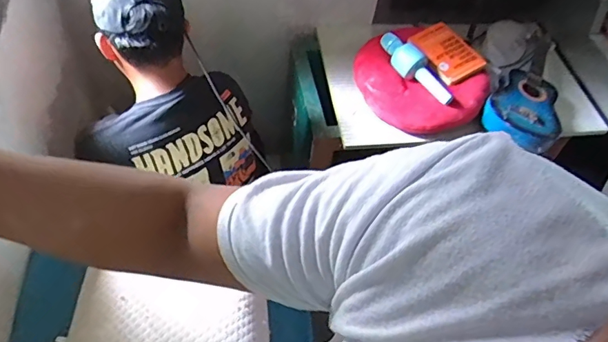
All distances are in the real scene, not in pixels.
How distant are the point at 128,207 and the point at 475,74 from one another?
1131 millimetres

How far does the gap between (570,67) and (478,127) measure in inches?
18.79

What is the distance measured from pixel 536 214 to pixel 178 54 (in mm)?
927

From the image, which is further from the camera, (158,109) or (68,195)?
(158,109)

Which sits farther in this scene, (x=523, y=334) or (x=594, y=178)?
(x=594, y=178)

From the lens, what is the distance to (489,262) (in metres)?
0.21

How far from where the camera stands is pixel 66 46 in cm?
137.7

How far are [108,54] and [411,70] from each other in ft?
2.48

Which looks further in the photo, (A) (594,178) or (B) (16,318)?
(A) (594,178)

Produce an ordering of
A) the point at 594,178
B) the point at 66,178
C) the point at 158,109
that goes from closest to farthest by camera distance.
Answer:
the point at 66,178 < the point at 158,109 < the point at 594,178

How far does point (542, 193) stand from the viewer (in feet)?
0.74

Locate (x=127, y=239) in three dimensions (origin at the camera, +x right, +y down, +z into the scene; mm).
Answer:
(-140, 54, 381)

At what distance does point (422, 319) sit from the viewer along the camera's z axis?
0.749ft

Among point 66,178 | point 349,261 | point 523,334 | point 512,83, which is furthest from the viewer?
point 512,83

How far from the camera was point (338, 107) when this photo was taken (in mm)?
1361

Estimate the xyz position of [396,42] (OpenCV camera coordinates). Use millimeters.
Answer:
(253, -351, 1311)

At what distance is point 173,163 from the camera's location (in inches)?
41.73

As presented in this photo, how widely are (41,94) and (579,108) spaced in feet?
4.75

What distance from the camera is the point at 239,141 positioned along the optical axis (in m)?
1.17

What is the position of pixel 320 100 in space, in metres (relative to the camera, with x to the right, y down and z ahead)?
(0.046, -0.202, 1.373)

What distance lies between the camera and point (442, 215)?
0.23 m

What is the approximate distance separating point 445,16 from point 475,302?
4.794 ft

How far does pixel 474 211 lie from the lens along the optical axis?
0.23 metres
